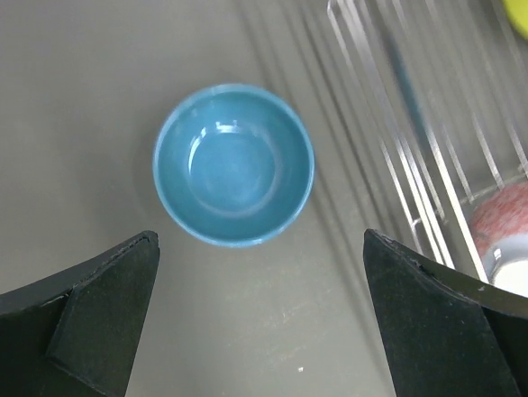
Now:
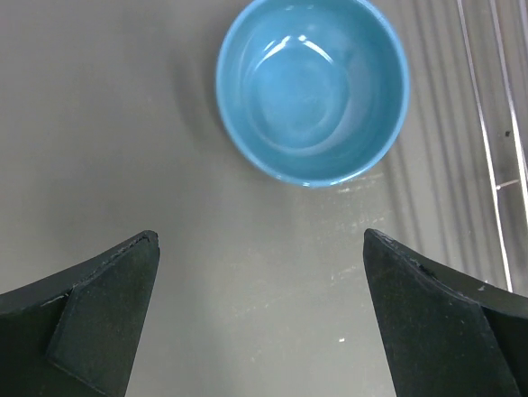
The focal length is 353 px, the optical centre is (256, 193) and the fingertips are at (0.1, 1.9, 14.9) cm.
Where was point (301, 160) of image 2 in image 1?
[243, 218]
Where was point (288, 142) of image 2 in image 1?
[231, 204]
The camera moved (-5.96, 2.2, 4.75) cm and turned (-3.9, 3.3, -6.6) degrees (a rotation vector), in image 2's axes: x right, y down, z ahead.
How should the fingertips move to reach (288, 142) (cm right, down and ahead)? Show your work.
Match in image 1: (231, 204)
Lens distortion: small
With the camera's turn undone = (231, 204) rotated by (3.9, -3.3, 6.6) degrees = (211, 176)
Parallax in x = 211 - 288 = -77 px
Pixels from centre = 211 - 256 = -45 px
Depth = (focal length * move right - pixels from centre * move ahead) / parallax = (353 * (-5.96) - (-45) * 4.75) / (-77) = (-2103.88 - (-213.75)) / (-77) = -1890.13 / (-77) = 24.5 cm
Right of the camera = (x - centre x) * depth / focal length = (288 - 256) * 24.5 / 353 = 2.2 cm
Down from the camera = (y - centre y) * depth / focal length = (142 - 193) * 24.5 / 353 = -3.5 cm
Offset = (right, down, depth) - fingertips = (2.2, -3.5, 24.5) - (0.1, 1.9, 14.9) = (2.1, -5.4, 9.6) cm
Between the fingers? no
